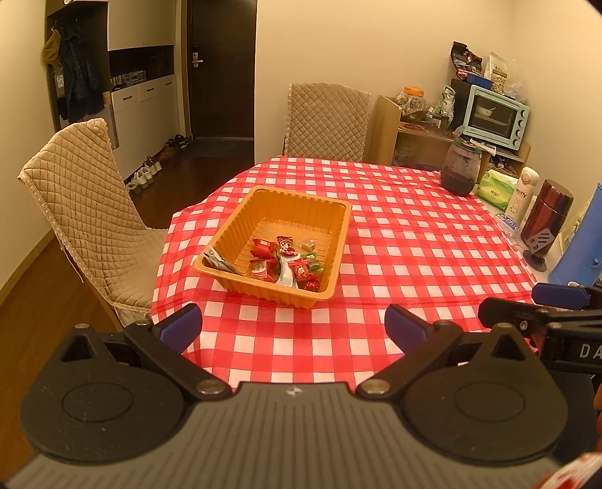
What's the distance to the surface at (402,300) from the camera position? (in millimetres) Depth: 455mm.
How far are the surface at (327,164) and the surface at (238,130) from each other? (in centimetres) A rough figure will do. It comes to 267cm.
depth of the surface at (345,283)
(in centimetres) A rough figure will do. About 48cm from the camera.
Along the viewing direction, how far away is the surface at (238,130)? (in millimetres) It's roughly 3207mm from the lens.
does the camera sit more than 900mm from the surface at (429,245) no
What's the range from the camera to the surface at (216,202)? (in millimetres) I'd say 669mm.
